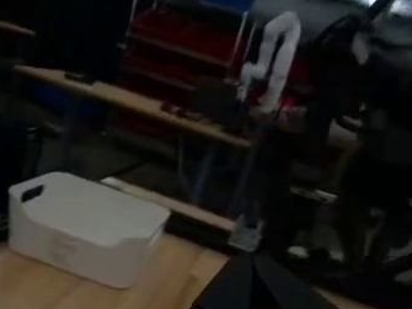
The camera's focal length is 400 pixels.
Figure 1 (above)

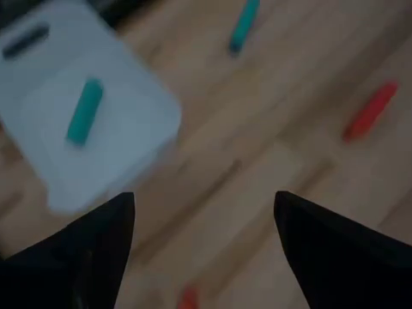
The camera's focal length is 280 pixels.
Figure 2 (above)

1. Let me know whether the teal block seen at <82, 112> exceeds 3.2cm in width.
no
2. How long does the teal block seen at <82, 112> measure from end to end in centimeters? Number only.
6.4
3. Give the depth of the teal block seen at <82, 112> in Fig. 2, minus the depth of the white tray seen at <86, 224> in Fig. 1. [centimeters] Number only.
-36.0
